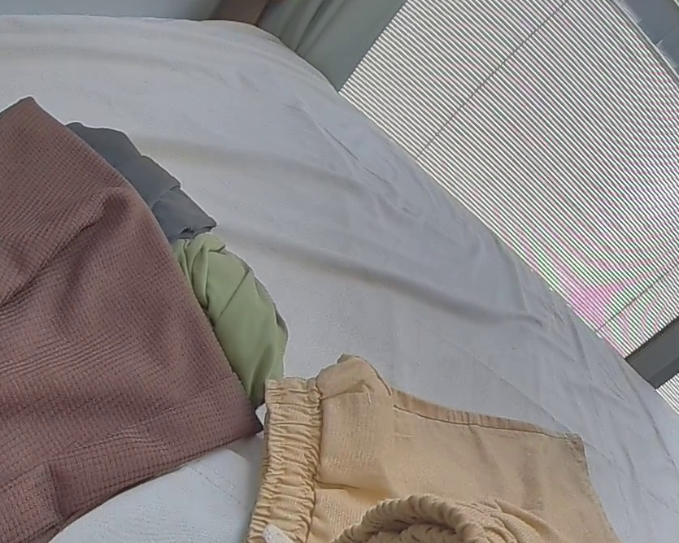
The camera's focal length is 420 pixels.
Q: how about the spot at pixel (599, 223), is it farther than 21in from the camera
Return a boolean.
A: true
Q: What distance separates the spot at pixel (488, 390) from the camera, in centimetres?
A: 45.6cm
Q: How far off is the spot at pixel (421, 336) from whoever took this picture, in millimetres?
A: 462mm
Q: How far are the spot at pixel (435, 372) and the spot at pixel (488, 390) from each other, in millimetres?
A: 85mm
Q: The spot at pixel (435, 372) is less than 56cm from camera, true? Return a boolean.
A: true
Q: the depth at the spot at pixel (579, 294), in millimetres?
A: 1202mm
